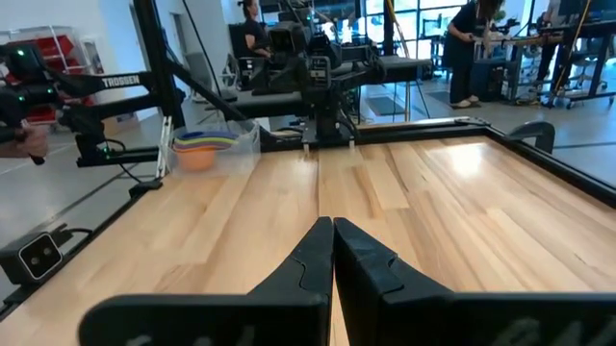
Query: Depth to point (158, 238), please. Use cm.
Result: ~44.2 cm
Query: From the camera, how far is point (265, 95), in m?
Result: ~1.176 m
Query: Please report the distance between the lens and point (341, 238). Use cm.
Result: ~8.7 cm
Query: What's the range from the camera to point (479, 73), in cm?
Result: ~467.1 cm
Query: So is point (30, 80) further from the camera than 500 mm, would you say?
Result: yep
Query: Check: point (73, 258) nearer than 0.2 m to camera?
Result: nope
